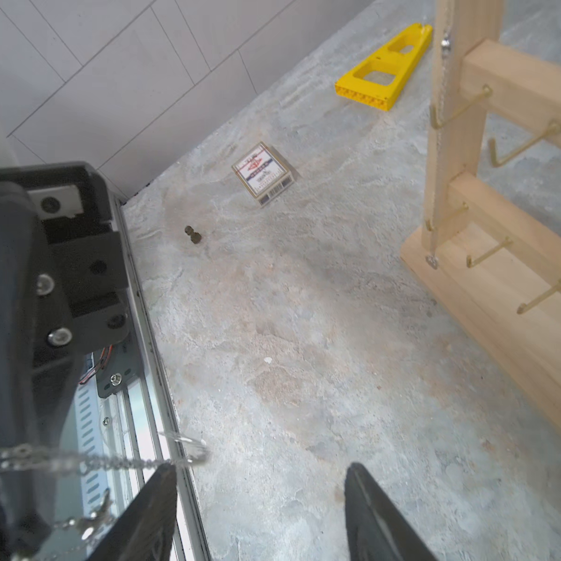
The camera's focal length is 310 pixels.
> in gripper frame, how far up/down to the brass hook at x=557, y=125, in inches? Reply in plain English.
It's 3.5 inches up.
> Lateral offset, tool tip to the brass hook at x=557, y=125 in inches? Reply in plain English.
Best guess: 5.4 inches right.
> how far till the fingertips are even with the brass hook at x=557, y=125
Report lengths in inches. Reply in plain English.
Approx. 4.0 inches.
